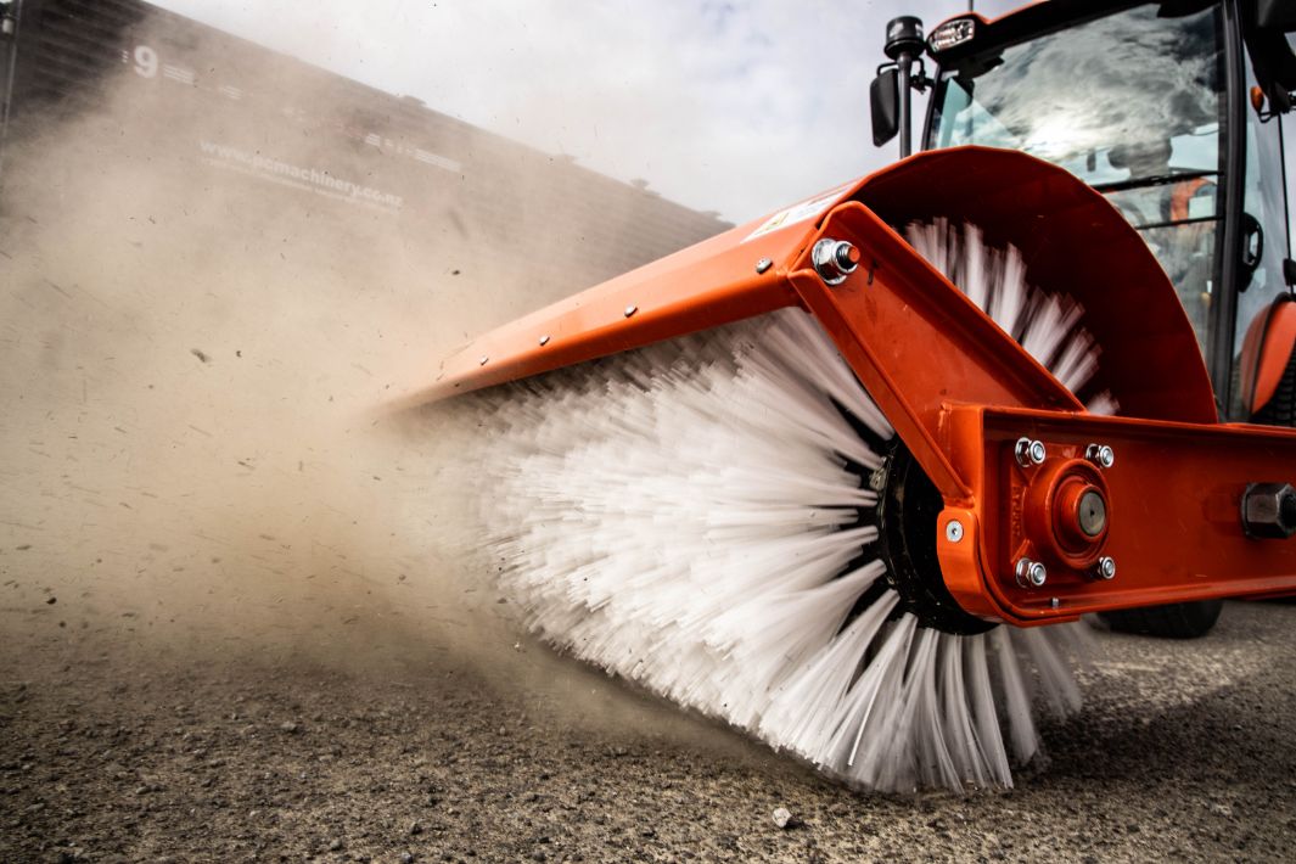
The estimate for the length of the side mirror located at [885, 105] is 0.3 m.
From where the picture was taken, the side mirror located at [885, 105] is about 4.0 m away.
